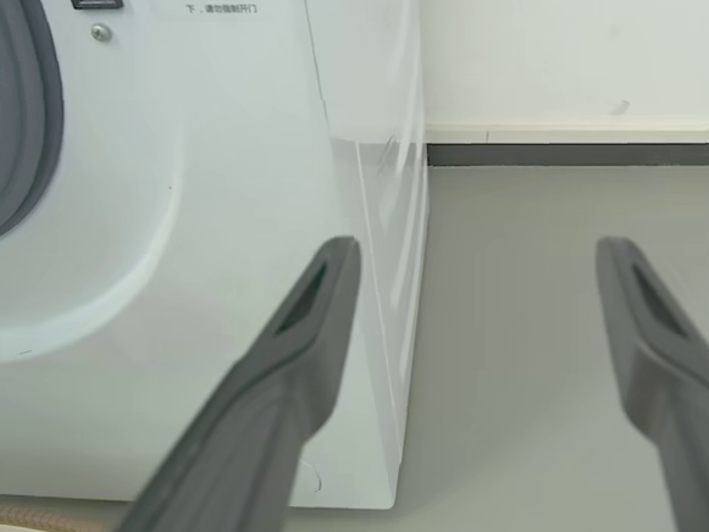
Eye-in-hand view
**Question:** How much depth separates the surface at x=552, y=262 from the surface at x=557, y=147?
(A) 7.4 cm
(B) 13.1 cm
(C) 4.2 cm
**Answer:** B

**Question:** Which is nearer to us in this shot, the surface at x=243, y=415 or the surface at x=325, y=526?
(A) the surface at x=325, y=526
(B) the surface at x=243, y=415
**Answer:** B

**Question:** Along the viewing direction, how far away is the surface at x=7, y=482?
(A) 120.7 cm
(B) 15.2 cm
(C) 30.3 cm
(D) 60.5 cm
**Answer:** D

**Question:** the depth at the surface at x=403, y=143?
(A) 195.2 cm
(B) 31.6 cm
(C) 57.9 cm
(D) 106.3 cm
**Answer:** C

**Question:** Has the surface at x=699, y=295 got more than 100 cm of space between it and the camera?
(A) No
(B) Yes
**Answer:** A

